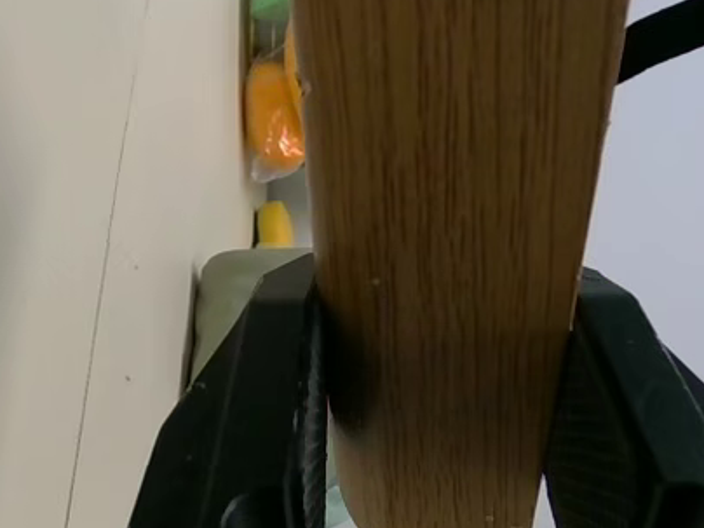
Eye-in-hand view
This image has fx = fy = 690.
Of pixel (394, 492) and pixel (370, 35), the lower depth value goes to pixel (370, 35).
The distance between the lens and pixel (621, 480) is 64 mm.
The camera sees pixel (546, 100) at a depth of 63 mm.
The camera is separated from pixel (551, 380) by 79 mm.
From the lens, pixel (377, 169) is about 67 mm away.
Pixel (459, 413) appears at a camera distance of 84 mm.
